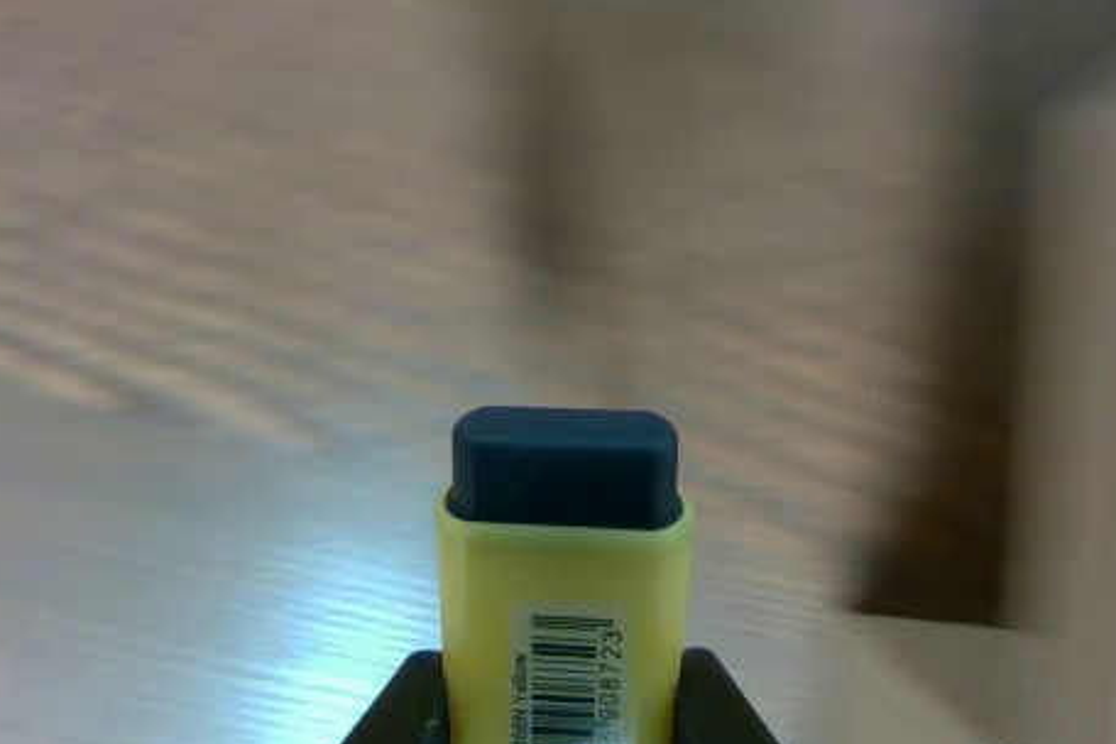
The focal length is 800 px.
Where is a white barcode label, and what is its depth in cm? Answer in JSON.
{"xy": [573, 698], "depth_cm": 8.1}
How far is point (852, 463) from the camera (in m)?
0.251
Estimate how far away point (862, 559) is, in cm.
25.4
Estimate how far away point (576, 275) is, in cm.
24.0
